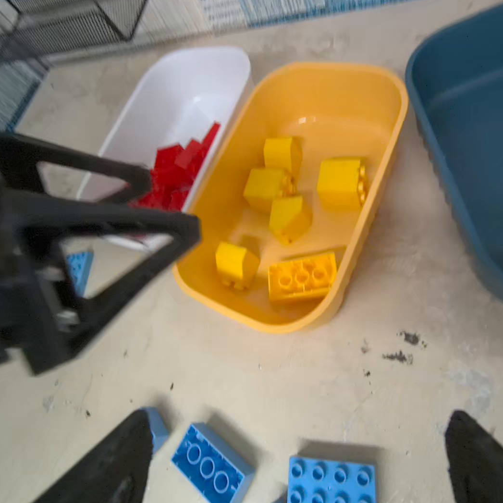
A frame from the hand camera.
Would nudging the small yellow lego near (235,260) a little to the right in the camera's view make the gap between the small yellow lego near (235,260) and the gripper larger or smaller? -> smaller
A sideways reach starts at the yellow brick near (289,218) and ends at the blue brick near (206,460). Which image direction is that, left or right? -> left
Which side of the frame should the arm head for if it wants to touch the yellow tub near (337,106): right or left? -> right
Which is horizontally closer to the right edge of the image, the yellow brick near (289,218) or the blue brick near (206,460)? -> the yellow brick
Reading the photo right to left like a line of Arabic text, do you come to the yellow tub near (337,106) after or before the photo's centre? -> before
